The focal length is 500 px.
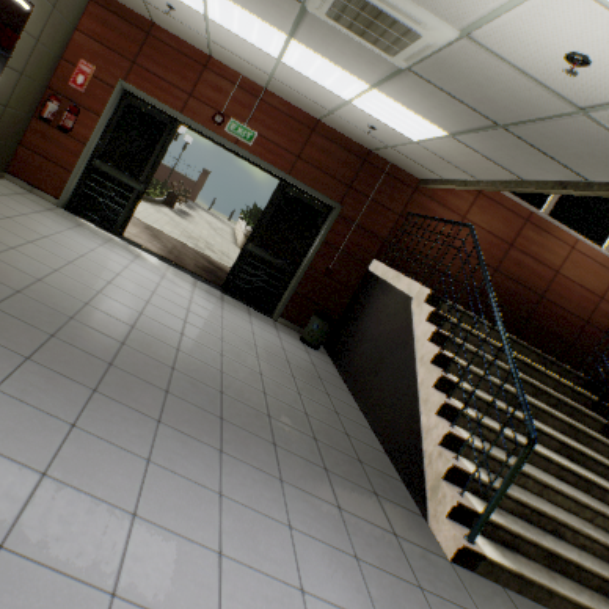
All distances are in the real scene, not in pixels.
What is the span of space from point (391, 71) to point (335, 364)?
190 inches

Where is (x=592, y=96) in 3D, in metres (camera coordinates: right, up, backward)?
(1.79, 1.32, -3.24)

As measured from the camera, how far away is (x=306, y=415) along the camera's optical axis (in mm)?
5389

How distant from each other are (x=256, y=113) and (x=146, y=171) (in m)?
2.06

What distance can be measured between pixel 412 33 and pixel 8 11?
15.3 feet

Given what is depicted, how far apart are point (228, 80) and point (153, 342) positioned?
4859mm

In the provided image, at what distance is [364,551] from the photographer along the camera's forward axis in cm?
363

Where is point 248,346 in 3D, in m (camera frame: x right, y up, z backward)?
(-0.74, -0.51, -6.49)

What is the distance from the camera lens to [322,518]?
3693 millimetres

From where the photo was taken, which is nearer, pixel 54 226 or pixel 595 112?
pixel 595 112

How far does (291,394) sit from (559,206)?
21.2 feet

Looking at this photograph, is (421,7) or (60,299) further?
(60,299)

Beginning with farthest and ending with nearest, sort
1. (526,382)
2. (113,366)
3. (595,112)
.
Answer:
(526,382) → (113,366) → (595,112)

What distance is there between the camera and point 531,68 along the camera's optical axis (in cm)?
325

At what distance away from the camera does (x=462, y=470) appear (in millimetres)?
4724

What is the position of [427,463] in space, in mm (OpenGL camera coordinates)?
(1110, -1448, -5000)

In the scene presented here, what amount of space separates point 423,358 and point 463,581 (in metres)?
2.33

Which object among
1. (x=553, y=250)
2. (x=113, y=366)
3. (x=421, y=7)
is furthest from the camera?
(x=553, y=250)

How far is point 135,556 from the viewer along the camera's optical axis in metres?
2.40

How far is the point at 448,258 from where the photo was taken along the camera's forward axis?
897 centimetres

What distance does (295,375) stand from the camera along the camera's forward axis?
6.45m

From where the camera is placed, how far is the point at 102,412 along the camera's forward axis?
10.7ft

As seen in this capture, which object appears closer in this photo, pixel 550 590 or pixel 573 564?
pixel 550 590
